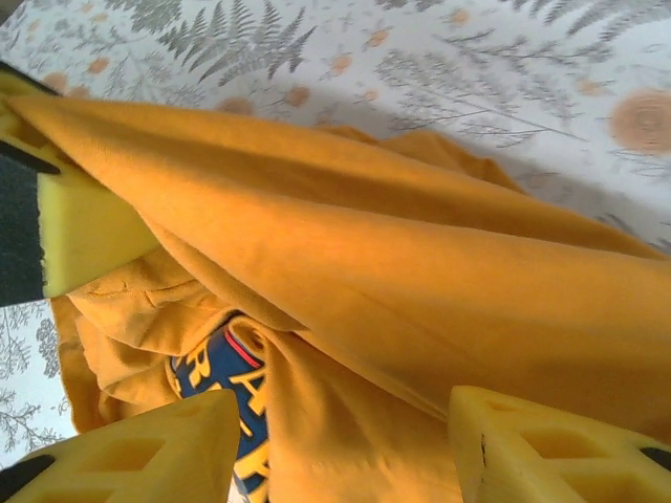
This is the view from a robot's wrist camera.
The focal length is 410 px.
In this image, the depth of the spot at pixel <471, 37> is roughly 29.9 cm.
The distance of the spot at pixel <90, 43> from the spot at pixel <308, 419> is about 44.8 cm.
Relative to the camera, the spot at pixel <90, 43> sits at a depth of 40.8 cm.
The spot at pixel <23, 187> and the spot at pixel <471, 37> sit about 30.4 cm from each other.
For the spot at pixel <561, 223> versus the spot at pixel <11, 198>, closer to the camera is the spot at pixel <11, 198>.
